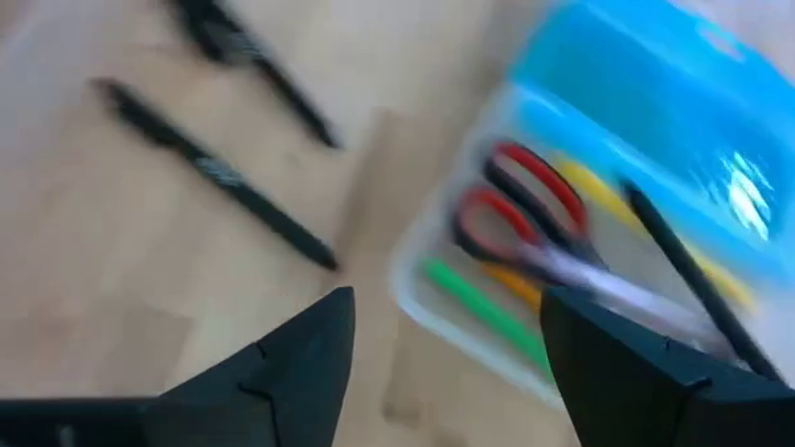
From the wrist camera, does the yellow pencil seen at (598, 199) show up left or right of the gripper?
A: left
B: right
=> B
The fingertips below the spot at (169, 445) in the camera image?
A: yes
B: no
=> B
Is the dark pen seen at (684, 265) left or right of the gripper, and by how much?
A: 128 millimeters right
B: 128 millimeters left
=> A
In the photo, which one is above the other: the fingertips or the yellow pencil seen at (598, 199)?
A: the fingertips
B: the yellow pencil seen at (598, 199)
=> B
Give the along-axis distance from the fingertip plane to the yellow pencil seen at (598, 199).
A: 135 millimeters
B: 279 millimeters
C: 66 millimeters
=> A
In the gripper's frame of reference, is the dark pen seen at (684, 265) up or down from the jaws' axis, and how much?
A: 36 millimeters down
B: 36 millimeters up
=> A
